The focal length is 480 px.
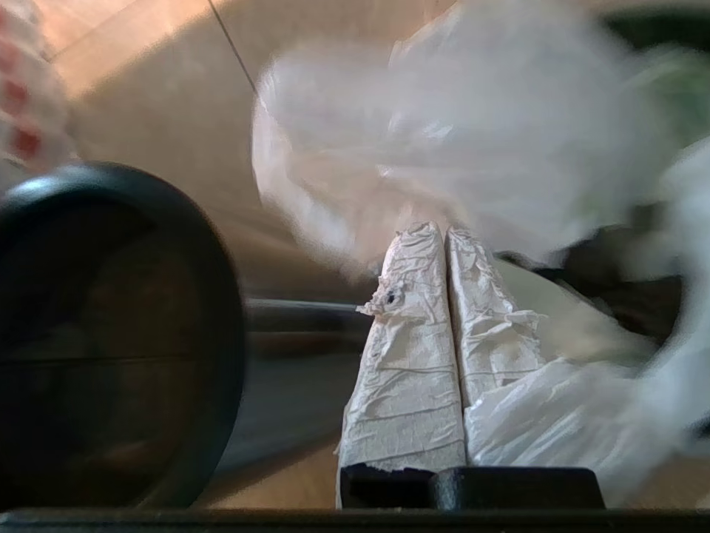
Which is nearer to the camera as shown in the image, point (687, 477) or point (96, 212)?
point (96, 212)

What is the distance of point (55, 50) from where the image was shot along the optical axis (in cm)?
75.6

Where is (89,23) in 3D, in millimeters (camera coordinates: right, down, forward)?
(-394, -364, 754)

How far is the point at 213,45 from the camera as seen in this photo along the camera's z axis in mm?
680

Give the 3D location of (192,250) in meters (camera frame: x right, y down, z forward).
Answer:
(-0.081, -0.008, 0.250)

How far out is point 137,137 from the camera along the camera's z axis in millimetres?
687

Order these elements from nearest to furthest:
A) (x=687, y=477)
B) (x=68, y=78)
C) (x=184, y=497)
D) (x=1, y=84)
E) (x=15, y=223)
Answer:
(x=184, y=497) → (x=15, y=223) → (x=687, y=477) → (x=1, y=84) → (x=68, y=78)

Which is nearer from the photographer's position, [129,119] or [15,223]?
[15,223]

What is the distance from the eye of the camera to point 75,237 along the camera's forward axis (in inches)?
12.63

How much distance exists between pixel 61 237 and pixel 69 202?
0.037m

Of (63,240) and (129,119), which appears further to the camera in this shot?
(129,119)

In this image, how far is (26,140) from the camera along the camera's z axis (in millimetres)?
610

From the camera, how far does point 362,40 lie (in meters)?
0.613

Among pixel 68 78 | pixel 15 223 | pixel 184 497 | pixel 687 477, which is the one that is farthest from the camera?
pixel 68 78

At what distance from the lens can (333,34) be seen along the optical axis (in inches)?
24.64

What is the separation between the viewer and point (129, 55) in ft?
2.361

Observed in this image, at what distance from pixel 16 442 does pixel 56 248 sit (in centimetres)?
11.7

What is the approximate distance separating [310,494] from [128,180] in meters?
0.402

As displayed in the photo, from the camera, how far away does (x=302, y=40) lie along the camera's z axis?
642 millimetres

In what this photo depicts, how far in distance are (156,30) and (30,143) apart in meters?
0.240

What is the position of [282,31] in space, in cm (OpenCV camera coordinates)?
(-9.6, -31.3, 65.1)

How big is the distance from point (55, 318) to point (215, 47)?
478 mm

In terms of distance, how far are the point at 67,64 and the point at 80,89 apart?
0.175 feet
